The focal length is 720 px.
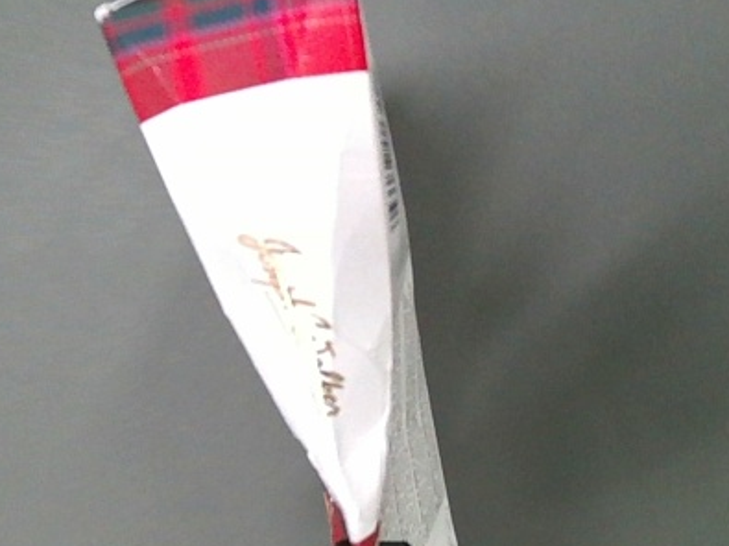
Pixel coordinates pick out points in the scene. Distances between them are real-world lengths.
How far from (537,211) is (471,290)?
0.041m

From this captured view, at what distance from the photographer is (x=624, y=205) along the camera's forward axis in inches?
11.09

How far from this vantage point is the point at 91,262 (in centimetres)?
28.0

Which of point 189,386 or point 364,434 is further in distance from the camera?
point 189,386

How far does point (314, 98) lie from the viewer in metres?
0.135

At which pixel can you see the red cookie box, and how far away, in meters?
(286, 246), 0.138 meters

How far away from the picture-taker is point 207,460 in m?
0.293

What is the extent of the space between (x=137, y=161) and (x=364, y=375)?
0.169m

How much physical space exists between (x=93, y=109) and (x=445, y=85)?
0.420 ft

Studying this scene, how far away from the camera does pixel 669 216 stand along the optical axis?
0.283m

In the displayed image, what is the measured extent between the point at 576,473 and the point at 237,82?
0.766ft

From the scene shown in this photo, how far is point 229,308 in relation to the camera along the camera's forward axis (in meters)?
0.141

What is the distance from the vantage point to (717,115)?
277 millimetres

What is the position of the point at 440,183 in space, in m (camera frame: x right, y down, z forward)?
(0.029, -0.034, 0.278)

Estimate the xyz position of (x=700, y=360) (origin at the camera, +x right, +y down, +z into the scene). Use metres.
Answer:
(0.143, 0.037, 0.293)

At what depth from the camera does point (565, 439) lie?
0.972 feet

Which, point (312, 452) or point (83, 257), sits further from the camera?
point (83, 257)

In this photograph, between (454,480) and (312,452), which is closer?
(312,452)
